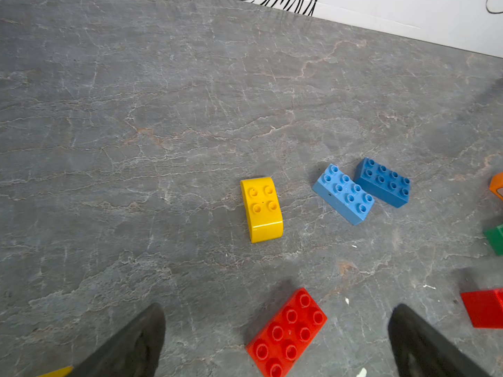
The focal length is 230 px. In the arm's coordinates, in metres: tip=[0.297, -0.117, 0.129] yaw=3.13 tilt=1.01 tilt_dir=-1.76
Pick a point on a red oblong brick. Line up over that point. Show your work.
Red oblong brick: pixel (286, 332)
Going straight down, the gripper lands at: (241, 316)
Error right in the image ≈ 0.034 m
Error up in the image ≈ -0.011 m
Image right, in the arm's axes = (cos(yaw), sin(yaw)) = (cos(3.13), sin(3.13)) = (-1.000, 0.012)
Image up, in the arm's axes = (-sin(yaw), cos(yaw)) = (-0.012, -1.000)
Move = error right × image right + error up × image up = 0.034 × (-1.000, 0.012) + (-0.011) × (-0.012, -1.000) = (-0.034, 0.011) m
Goal = tip + move = (0.297, -0.117) + (-0.034, 0.011) = (0.263, -0.106) m
Length of the move = √((-0.034)² + 0.011²) = 0.036 m
Already lined up (within 0.02 m)? 0.036 ≥ 0.02, so no
